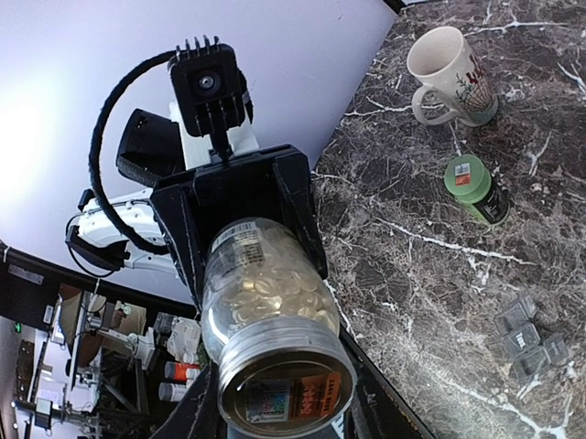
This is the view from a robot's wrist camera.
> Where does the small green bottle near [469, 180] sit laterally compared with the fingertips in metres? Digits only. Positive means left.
-0.193
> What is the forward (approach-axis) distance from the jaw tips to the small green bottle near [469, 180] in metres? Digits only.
0.217
